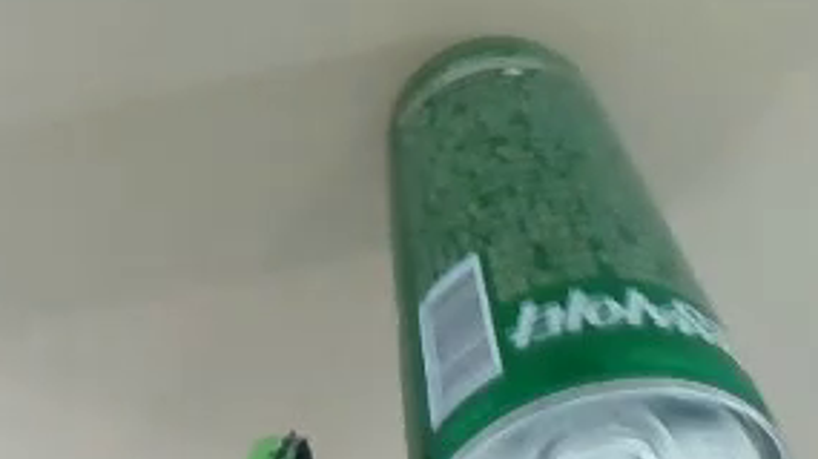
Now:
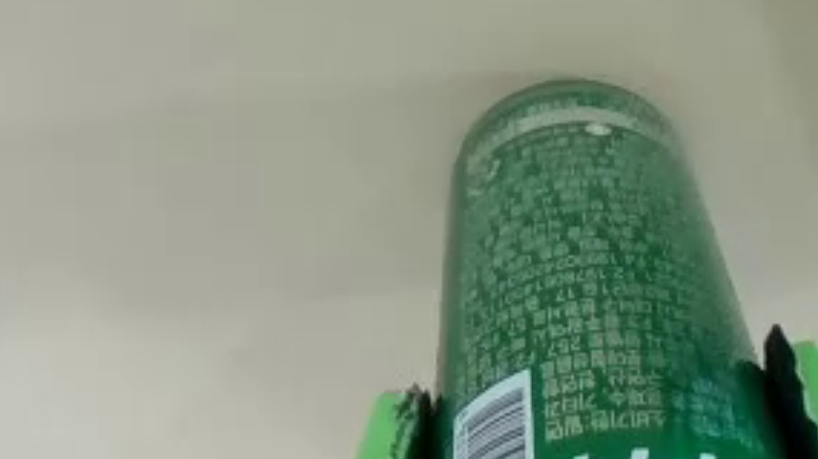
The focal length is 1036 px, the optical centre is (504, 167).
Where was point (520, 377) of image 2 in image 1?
[470, 260]
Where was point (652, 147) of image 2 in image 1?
[563, 83]
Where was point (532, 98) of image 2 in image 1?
[451, 57]
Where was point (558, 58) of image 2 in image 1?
[470, 21]
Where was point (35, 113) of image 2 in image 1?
[2, 124]
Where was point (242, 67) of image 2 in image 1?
[189, 59]
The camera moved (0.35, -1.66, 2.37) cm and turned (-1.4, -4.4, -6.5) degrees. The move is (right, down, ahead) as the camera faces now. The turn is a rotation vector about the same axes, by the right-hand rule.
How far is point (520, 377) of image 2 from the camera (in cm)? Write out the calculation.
Match in image 1: (470, 260)
Lens distortion: small
Corrected for the turn = (470, 260) rotated by (1.4, 4.4, 6.5) degrees = (541, 235)
Parallax in y = 235 - 377 = -142 px
Pixels from centre = 235 - 167 = 68 px
Depth = (focal length * move down - pixels from centre * move ahead) / parallax = (1036 * (-1.66) - 68 * 2.37) / (-142) = (-1719.76 - 161.16) / (-142) = -1880.92 / (-142) = 13.2 cm
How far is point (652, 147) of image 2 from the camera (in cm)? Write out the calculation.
Match in image 1: (563, 83)
Lens distortion: small
Corrected for the turn = (563, 83) rotated by (1.4, 4.4, 6.5) degrees = (654, 69)
Parallax in y = 69 - 147 = -78 px
Pixels from centre = 69 - 167 = -98 px
Depth = (focal length * move down - pixels from centre * move ahead) / parallax = (1036 * (-1.66) - (-98) * 2.37) / (-78) = (-1719.76 - (-232.26)) / (-78) = -1487.5 / (-78) = 19.1 cm
